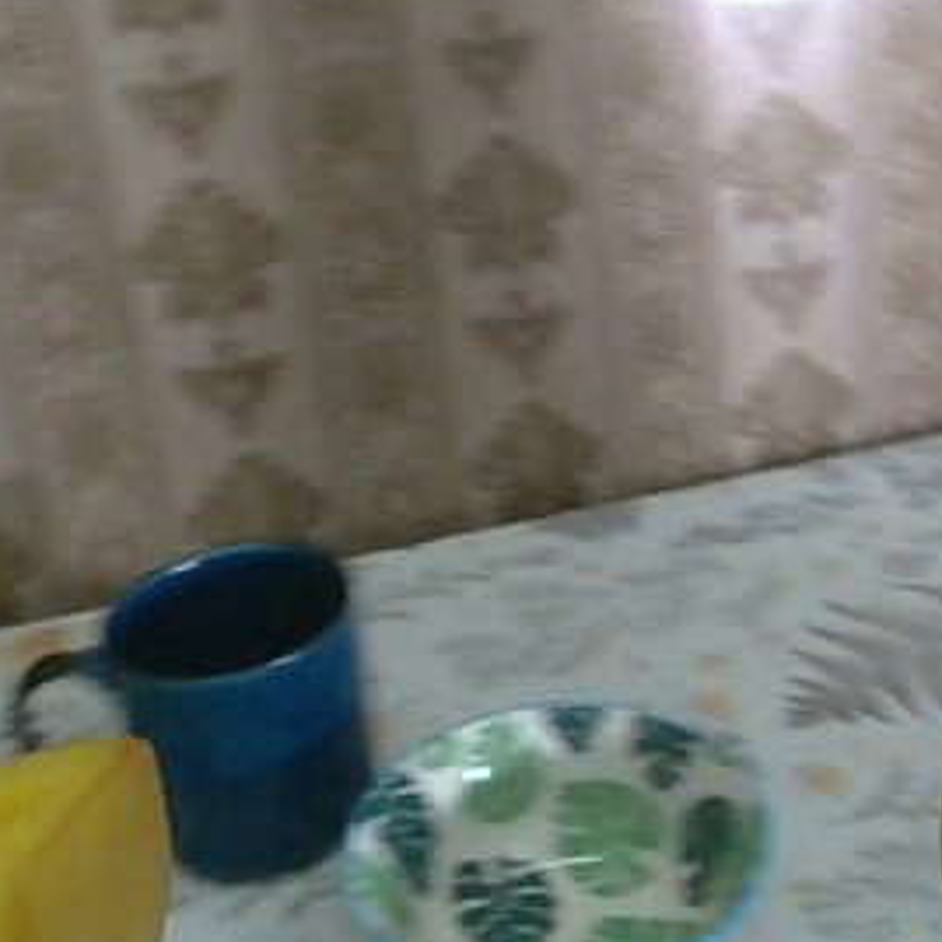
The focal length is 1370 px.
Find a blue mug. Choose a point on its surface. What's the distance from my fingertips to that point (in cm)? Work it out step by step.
Where the fingertips would meet: at (556, 792), depth ≈ 9.4 cm
Blue mug: at (250, 772), depth ≈ 44.1 cm
Ahead = object depth - fingertip depth = 44.1 - 9.4 = 34.7 cm
Right of the fingertips ≈ -9.3 cm
Down from the fingertips ≈ 12.1 cm
Straight-line distance = sqrt(ahead^2 + right^2 + down^2) = sqrt(34.7^2 + (-9.3)^2 + 12.1^2) = 37.9 cm
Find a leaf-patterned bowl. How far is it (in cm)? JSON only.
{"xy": [555, 866], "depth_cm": 43.8}
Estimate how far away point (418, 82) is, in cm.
62.9
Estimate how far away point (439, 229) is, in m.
0.652
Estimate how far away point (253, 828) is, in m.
0.450
